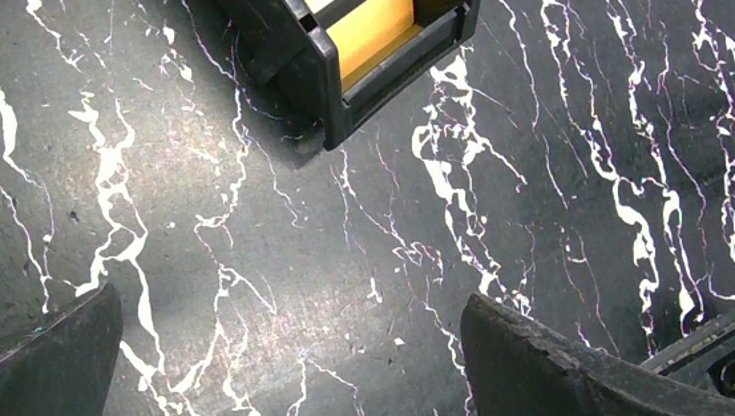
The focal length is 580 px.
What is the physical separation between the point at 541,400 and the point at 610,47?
1.334 feet

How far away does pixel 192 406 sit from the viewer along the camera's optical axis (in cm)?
29.0

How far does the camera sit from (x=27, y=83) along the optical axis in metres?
0.265

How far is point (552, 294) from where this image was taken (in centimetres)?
40.8

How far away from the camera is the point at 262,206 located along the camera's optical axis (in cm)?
31.7

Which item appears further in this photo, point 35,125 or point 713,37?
point 713,37

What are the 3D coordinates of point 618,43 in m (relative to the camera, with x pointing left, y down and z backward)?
(-0.184, -0.122, -0.455)

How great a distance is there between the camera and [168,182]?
0.962 ft

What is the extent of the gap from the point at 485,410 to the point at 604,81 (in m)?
0.370

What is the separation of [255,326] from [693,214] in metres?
0.360

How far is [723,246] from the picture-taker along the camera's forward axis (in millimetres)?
492

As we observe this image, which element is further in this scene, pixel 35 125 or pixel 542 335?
pixel 35 125

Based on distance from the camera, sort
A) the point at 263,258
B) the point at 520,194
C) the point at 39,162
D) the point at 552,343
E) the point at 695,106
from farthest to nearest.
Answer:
the point at 695,106
the point at 520,194
the point at 263,258
the point at 39,162
the point at 552,343

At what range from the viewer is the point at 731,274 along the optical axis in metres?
0.494

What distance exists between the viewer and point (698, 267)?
47.7cm

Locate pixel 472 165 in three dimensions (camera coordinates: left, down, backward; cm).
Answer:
(-6.6, -2.7, -38.5)

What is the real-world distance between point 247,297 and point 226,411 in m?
0.062
